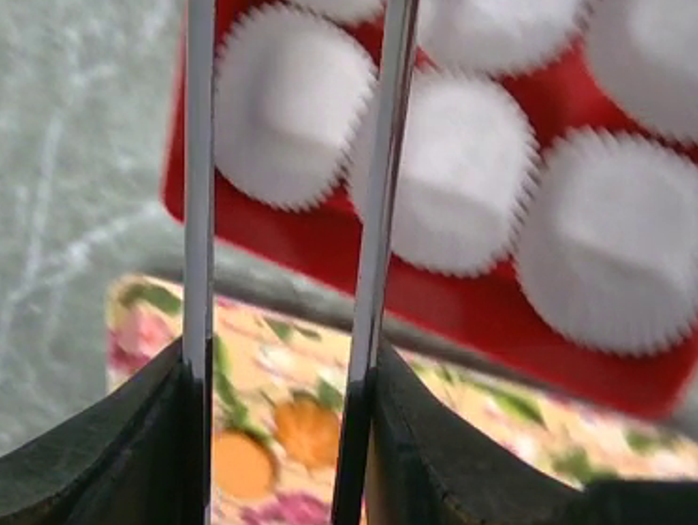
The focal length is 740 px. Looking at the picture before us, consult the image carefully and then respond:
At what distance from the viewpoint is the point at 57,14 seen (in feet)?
1.094

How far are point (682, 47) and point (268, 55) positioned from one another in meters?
0.149

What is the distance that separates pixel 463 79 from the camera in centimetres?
25.9

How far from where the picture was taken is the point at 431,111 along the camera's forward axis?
28.4 centimetres

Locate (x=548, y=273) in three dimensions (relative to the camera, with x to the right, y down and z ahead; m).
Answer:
(0.077, 0.004, 0.291)

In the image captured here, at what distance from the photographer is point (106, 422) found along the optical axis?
95 millimetres

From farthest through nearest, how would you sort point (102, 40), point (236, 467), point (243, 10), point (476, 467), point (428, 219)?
point (236, 467) > point (102, 40) > point (428, 219) > point (243, 10) > point (476, 467)

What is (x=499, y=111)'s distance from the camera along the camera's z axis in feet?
0.855

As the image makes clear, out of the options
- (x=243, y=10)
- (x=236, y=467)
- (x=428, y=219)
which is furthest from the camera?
(x=236, y=467)

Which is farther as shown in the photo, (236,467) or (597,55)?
(236,467)

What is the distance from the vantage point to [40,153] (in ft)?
1.218

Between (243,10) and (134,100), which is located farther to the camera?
(134,100)

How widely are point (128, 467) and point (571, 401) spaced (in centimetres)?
26.5

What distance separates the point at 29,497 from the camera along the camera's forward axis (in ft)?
0.223

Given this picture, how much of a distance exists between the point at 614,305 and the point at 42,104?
280 mm

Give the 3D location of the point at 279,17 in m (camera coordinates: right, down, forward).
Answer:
(-0.026, -0.091, 0.275)

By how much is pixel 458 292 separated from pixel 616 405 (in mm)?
72

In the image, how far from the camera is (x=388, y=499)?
9.3cm

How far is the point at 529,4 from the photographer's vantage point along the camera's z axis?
25.0 cm

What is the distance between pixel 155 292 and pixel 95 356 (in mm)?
72

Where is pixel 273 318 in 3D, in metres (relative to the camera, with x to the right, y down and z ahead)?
(-0.036, 0.027, 0.352)

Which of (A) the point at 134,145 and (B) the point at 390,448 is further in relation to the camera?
(A) the point at 134,145

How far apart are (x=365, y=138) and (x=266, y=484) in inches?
8.29
